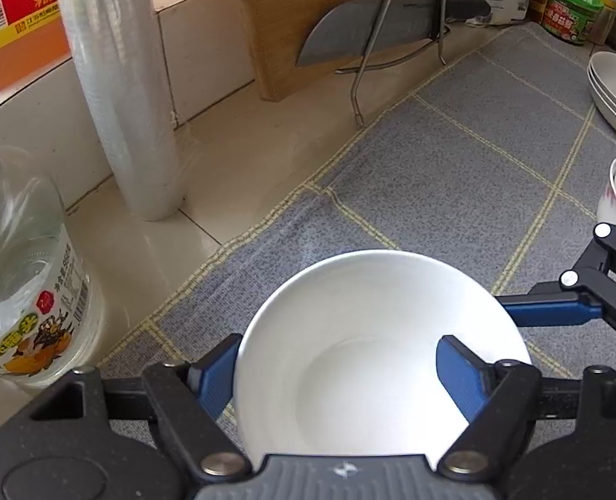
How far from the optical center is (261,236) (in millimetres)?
269

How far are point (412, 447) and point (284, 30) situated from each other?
246 mm

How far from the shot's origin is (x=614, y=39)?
512 mm

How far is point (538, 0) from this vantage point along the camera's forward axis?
1.567 feet

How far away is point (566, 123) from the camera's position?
1.217 feet

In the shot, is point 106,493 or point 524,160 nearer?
point 106,493

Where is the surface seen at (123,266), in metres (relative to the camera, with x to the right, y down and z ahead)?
(-0.123, 0.011, 0.258)

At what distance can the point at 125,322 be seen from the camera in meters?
0.23

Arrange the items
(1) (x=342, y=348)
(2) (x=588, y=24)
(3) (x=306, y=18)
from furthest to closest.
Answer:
(2) (x=588, y=24) > (3) (x=306, y=18) > (1) (x=342, y=348)

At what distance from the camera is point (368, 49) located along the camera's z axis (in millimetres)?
301

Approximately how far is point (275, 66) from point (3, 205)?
0.18 m

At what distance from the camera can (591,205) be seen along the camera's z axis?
1.009 feet

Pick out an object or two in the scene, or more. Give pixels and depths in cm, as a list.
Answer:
- plain white bowl (383,354): 16.6 cm
- grey checked mat (461,160): 31.9 cm

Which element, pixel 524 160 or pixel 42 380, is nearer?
pixel 42 380

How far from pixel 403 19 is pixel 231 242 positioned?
23.4cm

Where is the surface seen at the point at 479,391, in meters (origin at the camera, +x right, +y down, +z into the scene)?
(0.045, 0.038, 0.099)

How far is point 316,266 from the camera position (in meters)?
0.15

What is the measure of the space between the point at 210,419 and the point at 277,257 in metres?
0.19
